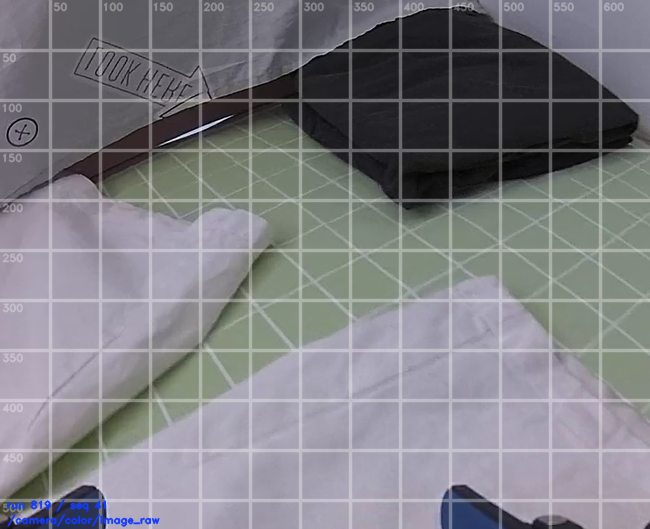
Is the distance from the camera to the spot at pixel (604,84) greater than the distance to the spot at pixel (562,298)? Yep
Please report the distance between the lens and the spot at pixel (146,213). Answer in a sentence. From where the picture was taken, the spot at pixel (146,213) is about 16.0 inches away.
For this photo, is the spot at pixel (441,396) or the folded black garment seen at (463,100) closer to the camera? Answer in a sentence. Out of the spot at pixel (441,396) and the folded black garment seen at (463,100), closest to the camera is the spot at pixel (441,396).
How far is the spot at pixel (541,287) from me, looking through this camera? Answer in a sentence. From where the picture was taken, the spot at pixel (541,287) is about 11.6 inches away.
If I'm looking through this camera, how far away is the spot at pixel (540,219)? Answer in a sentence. From where the picture was taken, the spot at pixel (540,219) is about 13.7 inches away.
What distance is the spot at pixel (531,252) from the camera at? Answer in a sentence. Relative to the camera, the spot at pixel (531,252) sits at a depth of 12.7 inches.
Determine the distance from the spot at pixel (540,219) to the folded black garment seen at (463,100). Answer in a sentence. The distance from the spot at pixel (540,219) to the folded black garment seen at (463,100) is 4.9 inches.
